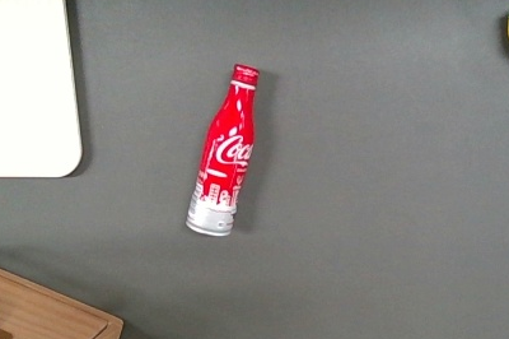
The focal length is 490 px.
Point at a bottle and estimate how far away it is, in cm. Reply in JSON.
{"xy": [229, 137], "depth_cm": 52.0}
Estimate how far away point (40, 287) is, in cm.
61.0
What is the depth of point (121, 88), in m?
0.56
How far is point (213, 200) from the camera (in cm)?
53.9
